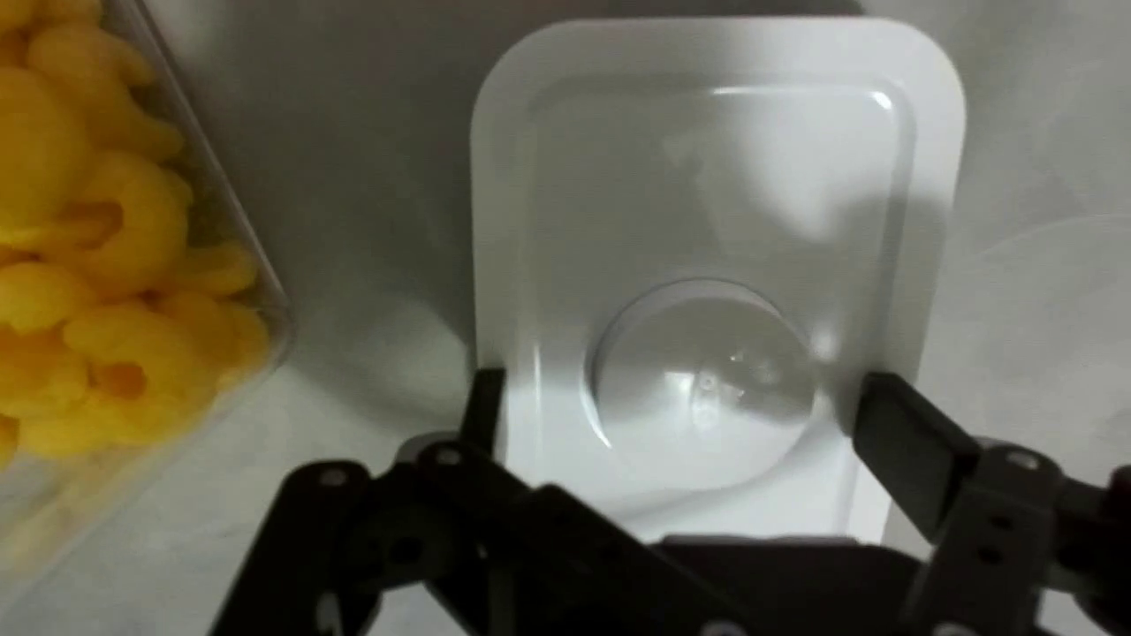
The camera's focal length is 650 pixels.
How wide does the hand have to open to take the round button at pixel (704, 372)? Tell me briefly.
5.4 cm
